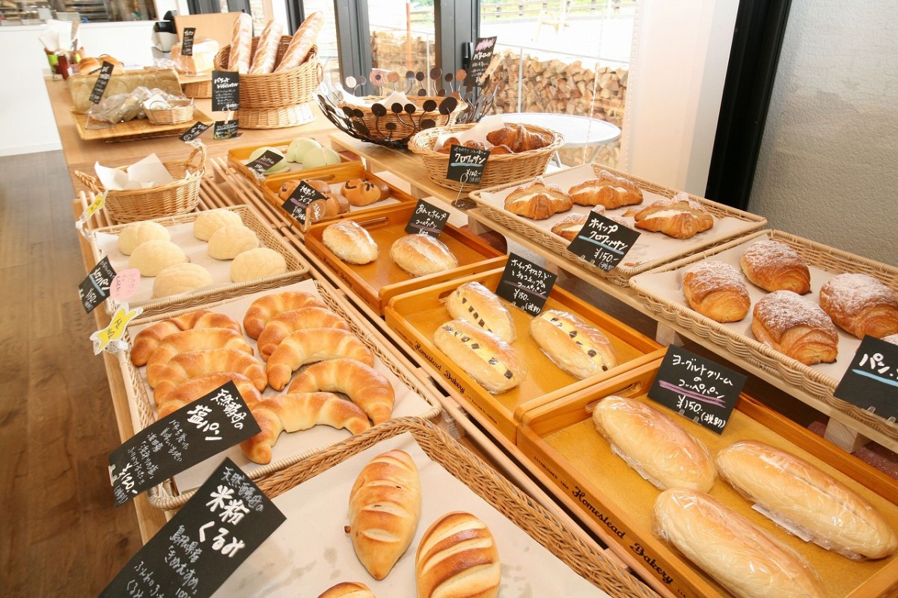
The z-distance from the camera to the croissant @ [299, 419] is 789 mm.
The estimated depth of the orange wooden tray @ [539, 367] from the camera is 868 mm.
